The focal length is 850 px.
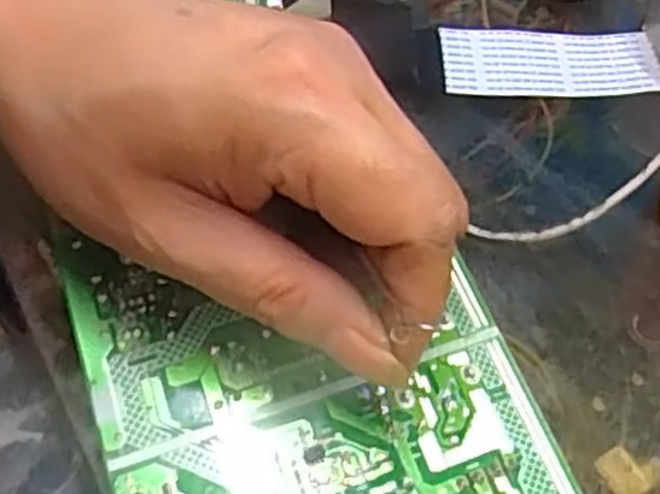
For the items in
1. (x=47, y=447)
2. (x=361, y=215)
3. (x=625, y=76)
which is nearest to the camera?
(x=361, y=215)

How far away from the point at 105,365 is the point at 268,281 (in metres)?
0.062

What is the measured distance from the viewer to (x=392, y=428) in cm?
23.1

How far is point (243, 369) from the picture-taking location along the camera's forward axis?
241 mm

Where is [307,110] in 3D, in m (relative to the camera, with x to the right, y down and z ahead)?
(-0.005, -0.030, 0.189)

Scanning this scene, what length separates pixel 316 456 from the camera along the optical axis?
228 mm

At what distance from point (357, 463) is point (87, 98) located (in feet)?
0.372

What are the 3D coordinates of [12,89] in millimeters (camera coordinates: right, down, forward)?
(-76, -38, 214)

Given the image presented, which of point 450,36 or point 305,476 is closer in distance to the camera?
point 305,476

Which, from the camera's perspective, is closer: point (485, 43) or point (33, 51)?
point (33, 51)

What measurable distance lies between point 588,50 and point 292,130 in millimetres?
190

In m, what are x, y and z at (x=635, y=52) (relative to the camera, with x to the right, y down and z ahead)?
(0.122, -0.078, 0.327)

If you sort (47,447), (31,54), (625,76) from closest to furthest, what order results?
1. (31,54)
2. (625,76)
3. (47,447)

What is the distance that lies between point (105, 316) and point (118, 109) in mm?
74

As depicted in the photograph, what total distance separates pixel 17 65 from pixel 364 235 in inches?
3.72

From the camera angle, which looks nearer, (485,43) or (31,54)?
(31,54)

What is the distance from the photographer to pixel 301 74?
0.190m

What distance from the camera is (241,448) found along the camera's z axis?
0.753 feet

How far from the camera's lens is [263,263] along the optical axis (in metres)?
0.208

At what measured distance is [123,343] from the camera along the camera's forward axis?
0.244 m

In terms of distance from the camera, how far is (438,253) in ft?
0.645

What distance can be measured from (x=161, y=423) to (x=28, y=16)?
0.109 meters

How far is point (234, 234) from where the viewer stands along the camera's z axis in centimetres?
20.8
